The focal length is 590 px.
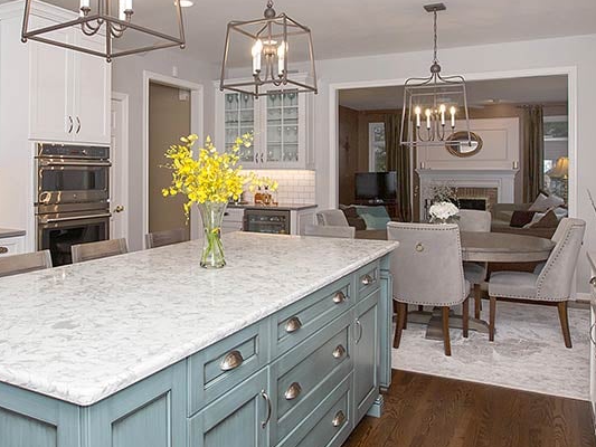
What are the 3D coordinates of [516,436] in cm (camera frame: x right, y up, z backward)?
(108, -106, -321)

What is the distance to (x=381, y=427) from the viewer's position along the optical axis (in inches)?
127

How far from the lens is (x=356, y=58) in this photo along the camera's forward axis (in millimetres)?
6911

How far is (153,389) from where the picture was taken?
54.5 inches

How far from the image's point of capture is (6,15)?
405 centimetres

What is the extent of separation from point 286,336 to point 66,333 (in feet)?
2.66

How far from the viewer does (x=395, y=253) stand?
437 centimetres

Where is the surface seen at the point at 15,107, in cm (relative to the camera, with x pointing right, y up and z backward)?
(-207, 84, -407)

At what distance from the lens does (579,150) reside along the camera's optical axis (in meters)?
6.25

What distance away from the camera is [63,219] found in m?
4.31

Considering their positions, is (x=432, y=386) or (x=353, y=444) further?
(x=432, y=386)

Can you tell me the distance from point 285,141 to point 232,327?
5.65 metres

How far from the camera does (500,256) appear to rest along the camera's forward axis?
15.2 ft

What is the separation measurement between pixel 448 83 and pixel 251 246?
3.02 meters

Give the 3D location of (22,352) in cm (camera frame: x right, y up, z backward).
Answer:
(-65, -30, -135)

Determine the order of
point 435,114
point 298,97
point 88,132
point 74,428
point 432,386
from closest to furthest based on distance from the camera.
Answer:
point 74,428, point 432,386, point 88,132, point 435,114, point 298,97

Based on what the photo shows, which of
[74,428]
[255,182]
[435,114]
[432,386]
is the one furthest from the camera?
[435,114]

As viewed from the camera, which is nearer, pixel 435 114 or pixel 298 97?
pixel 435 114

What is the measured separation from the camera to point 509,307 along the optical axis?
6115mm

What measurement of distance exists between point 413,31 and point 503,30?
34.1 inches

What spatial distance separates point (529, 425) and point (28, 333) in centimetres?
276

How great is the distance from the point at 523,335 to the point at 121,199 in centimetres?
394

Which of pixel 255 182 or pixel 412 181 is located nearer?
pixel 255 182
